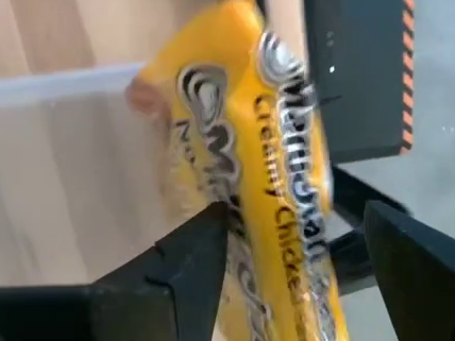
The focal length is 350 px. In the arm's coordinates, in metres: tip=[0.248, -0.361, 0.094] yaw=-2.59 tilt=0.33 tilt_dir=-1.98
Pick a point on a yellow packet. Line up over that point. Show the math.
Yellow packet: at (248, 155)
Spot straight below the gripper: (301, 214)
Offset right in the image: about -0.019 m
Offset up in the image: about 0.021 m
Image right, in the arm's axes = (cos(yaw), sin(yaw)) = (cos(-2.59), sin(-2.59)) = (-0.852, -0.524)
Image up, in the arm's axes = (-sin(yaw), cos(yaw)) = (0.524, -0.852)
Move = offset right * image right + offset up * image up = -0.019 * (-0.852, -0.524) + 0.021 * (0.524, -0.852) = (0.027, -0.008) m
Target = tip + move = (0.248, -0.361) + (0.027, -0.008) = (0.275, -0.369) m
Distance to move = sqrt(0.027^2 + (-0.008)^2) = 0.028 m
Lined up to begin with (within 0.02 m)? 0.028 >= 0.02, so no
